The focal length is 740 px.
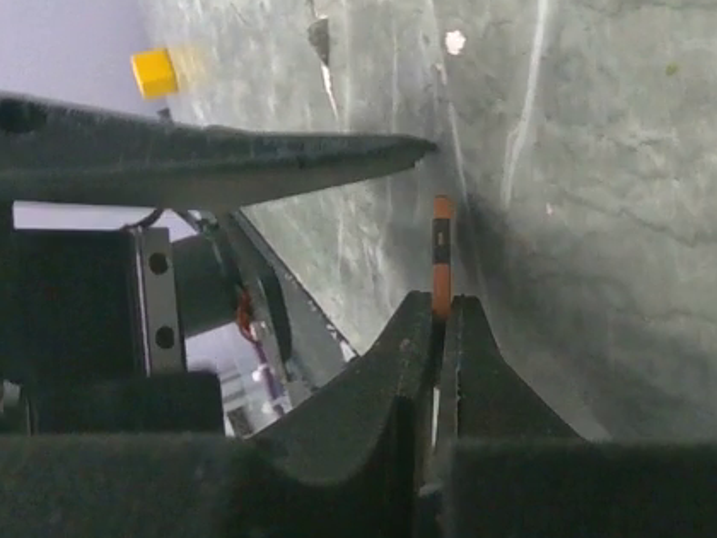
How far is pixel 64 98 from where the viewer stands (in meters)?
0.701

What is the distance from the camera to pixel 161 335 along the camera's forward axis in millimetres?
216

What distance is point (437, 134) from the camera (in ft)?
0.523

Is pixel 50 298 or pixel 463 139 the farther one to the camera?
pixel 50 298

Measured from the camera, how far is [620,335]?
117 millimetres

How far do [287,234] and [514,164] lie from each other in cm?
23.4

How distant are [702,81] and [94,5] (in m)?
0.691

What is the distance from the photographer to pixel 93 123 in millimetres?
154

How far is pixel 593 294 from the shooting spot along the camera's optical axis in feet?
0.398

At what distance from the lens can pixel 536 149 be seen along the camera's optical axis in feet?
0.404

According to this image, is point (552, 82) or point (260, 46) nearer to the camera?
point (552, 82)

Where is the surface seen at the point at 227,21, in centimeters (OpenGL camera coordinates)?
(-5.6, 10.8, -32.6)

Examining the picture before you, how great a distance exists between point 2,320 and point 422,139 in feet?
0.321

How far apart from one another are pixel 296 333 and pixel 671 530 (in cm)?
39.2

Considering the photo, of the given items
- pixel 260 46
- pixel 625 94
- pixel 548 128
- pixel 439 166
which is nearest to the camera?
pixel 625 94

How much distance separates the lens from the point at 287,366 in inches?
17.07

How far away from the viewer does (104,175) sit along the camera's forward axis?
15.2cm

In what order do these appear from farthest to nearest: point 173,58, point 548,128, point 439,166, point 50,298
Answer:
point 173,58, point 50,298, point 439,166, point 548,128

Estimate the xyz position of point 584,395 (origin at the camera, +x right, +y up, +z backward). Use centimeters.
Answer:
(4.2, -2.4, -13.6)

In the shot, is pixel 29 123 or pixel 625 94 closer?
pixel 625 94

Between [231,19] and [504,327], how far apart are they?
218 mm

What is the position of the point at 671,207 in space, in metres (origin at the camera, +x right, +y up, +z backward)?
(0.042, 0.008, -0.095)

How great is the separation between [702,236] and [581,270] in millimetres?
32
